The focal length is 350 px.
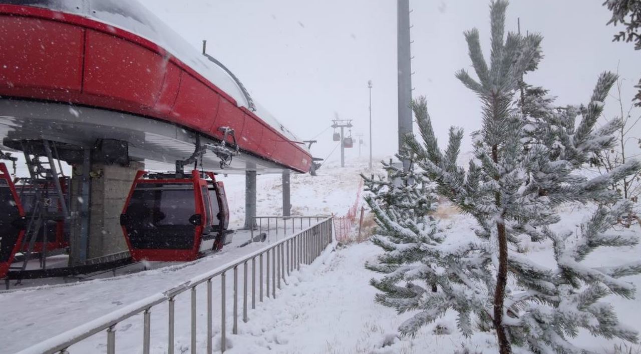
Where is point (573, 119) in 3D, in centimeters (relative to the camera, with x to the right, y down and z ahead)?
(145, -33, 203)

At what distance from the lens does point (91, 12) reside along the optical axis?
5234mm

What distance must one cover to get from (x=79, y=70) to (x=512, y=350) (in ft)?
20.0

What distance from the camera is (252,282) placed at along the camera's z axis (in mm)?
4859

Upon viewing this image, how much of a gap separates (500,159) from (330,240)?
11084 mm

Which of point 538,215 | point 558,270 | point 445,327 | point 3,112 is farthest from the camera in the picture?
point 3,112

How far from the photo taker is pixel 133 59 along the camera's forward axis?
5508 millimetres

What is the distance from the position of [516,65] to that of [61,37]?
573cm

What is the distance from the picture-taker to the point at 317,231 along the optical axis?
10.0 metres

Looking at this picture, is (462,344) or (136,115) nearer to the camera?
(462,344)

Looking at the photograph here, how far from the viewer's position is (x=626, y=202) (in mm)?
1979

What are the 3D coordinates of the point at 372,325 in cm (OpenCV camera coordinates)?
(64, 182, 434)

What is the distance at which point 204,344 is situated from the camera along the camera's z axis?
12.8 feet

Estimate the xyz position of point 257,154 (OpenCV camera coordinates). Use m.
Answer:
(-1.95, -0.70, 10.99)

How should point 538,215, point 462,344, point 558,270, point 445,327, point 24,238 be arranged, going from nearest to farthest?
point 538,215
point 558,270
point 462,344
point 445,327
point 24,238

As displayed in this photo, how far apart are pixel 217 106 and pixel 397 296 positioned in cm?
662

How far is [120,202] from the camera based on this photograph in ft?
32.4

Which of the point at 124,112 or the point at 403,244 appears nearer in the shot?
the point at 403,244

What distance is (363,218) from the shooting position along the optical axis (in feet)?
69.1

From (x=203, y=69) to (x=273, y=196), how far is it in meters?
31.4

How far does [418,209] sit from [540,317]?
317cm

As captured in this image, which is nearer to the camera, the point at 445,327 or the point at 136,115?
the point at 445,327

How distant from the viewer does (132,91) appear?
5.57 m
